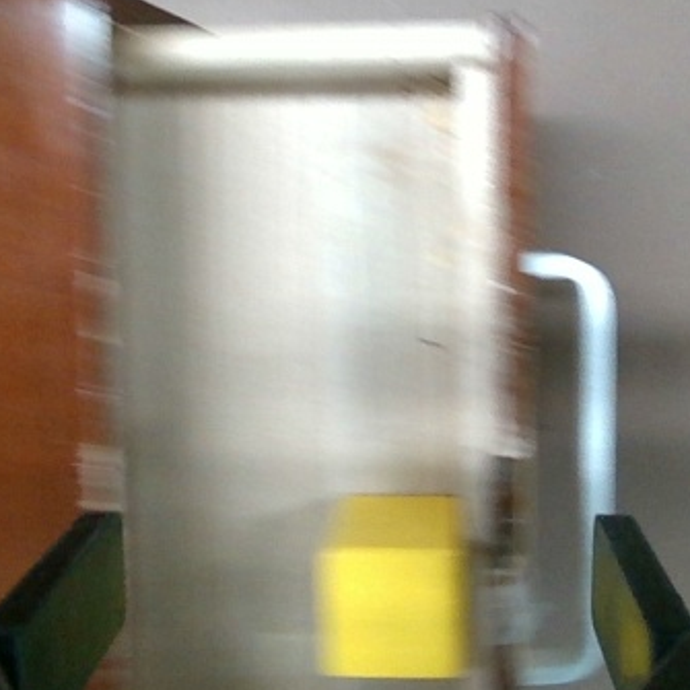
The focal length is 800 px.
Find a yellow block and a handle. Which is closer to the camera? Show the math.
Yellow block: at (392, 561), depth: about 28.0 cm
Handle: at (594, 464), depth: about 44.3 cm
Depths: 28.0 < 44.3
Answer: yellow block
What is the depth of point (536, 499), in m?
0.45
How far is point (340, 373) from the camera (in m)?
0.32
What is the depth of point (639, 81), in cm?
42.3
